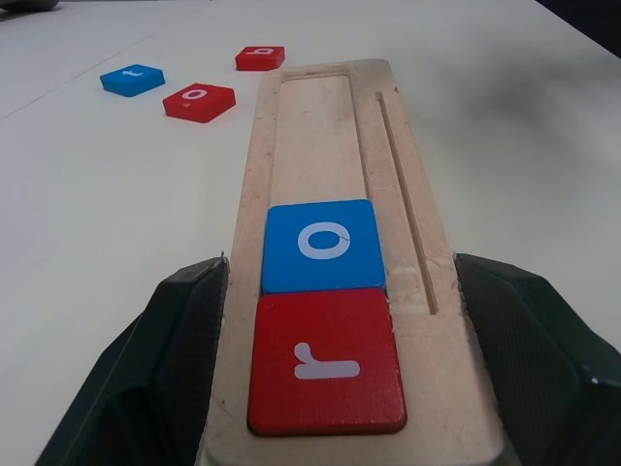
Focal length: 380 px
What's the depth of the spot at (171, 444) in this frame? (in inches) Return JSON.
=> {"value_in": 2.6}
How far back from the lens is the spot at (349, 243)? (in inches) Return JSON.
=> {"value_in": 4.2}
At what distance from the camera does the spot at (528, 93) appear? (in inches) Return JSON.
=> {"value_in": 8.6}
